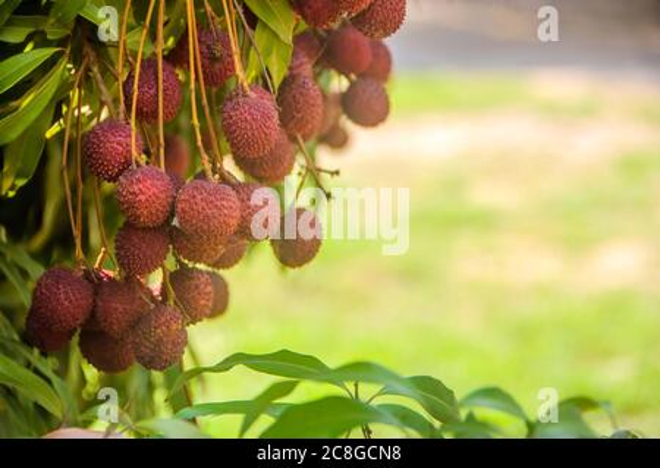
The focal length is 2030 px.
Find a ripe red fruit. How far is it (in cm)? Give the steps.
Pixel: (250, 122)
Edge pixels: (247, 93), (254, 156)
Apparent size = sqrt((254 - 247)^2 + (156 - 93)^2) = 63 px
Physical size ≈ 3.5 cm
Distance from the camera = focal length * physical size / apparent size = 2030 * 3.5 / 63 = 112.8 cm
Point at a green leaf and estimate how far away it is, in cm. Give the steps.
Pixel: (263, 366)
Edge pixels: (181, 376), (324, 364)
Apparent size = sqrt((324 - 181)^2 + (376 - 364)^2) = 144 px
Physical size ≈ 7.5 cm
Distance from the camera = focal length * physical size / apparent size = 2030 * 7.5 / 144 = 105.7 cm
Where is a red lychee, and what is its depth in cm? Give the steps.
Pixel: (109, 148)
Edge pixels: (99, 178), (119, 122)
Apparent size = sqrt((119 - 99)^2 + (178 - 122)^2) = 59 px
Physical size ≈ 3.2 cm
Distance from the camera = focal length * physical size / apparent size = 2030 * 3.2 / 59 = 110.1 cm
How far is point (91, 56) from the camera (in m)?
1.149
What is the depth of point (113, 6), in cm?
115.1
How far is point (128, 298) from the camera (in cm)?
112.8
